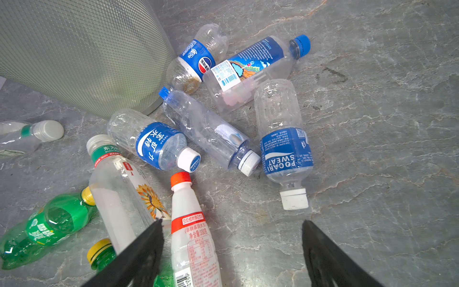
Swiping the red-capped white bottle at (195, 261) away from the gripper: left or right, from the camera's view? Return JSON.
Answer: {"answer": "left"}
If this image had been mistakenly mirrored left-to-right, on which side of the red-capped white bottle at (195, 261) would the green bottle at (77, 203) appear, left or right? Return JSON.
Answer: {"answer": "right"}
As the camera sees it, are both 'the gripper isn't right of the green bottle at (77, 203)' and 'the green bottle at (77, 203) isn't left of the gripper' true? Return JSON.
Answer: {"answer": "no"}
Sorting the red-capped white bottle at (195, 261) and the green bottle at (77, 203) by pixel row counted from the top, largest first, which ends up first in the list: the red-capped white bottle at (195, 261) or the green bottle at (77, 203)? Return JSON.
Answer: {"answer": "the red-capped white bottle"}
